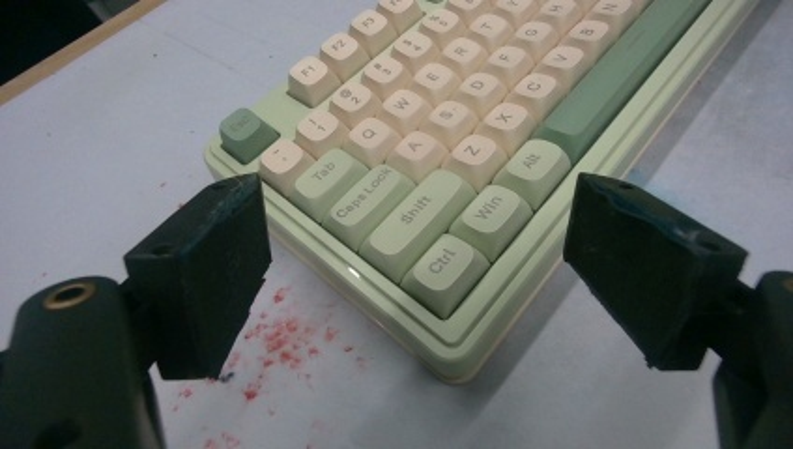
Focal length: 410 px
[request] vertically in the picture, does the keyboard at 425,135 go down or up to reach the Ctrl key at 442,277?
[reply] down
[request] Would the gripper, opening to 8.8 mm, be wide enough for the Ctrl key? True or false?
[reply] false
